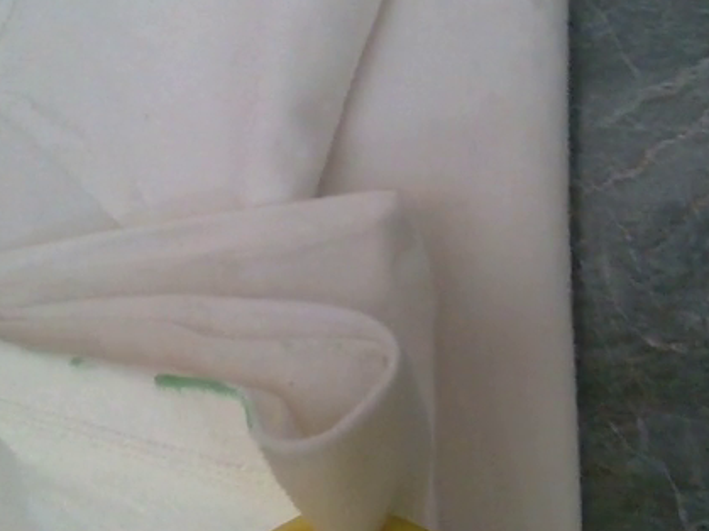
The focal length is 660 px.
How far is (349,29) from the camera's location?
0.132 m

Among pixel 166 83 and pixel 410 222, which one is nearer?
pixel 410 222

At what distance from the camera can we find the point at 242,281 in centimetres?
13.0

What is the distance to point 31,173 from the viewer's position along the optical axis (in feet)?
0.522

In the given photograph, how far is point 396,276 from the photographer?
12.1cm

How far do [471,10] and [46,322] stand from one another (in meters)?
0.109

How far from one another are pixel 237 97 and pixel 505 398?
0.081 metres

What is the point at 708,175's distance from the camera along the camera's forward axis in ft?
0.381

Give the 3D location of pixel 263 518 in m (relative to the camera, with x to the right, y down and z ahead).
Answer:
(-0.017, 0.048, 0.122)

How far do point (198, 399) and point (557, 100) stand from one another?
0.086m

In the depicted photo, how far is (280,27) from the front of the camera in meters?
0.133

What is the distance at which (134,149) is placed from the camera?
15.0 cm

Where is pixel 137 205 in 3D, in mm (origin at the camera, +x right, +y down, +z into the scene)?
(-49, -13, 149)

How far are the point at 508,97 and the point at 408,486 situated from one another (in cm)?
7.3

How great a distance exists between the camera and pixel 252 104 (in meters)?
0.136

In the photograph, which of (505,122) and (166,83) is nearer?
(505,122)

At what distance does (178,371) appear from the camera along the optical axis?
0.126 metres

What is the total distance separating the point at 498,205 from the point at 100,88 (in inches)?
3.71

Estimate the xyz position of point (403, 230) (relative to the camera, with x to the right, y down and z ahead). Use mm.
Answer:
(9, -6, 123)
